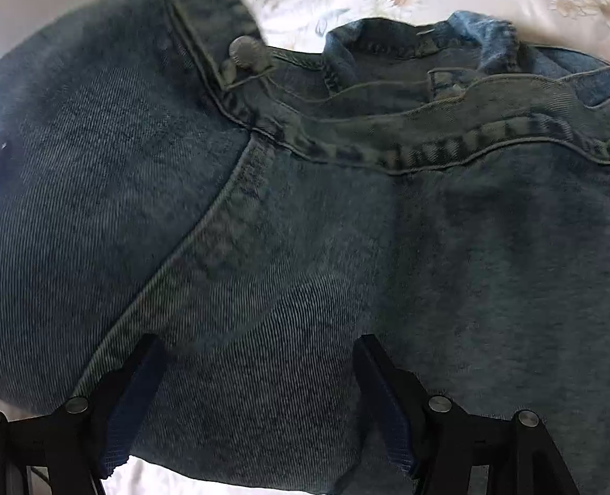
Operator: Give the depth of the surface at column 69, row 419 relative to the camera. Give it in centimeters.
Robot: ~5.4 centimeters
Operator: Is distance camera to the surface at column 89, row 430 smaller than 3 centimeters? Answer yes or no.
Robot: no
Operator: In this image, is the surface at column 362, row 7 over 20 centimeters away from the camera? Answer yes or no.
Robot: yes
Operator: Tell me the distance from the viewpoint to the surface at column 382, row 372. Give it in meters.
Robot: ~0.086 meters
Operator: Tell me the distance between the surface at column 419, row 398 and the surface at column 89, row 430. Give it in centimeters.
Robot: ~8.2 centimeters
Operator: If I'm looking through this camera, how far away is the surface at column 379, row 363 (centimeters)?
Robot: ~9.0 centimeters
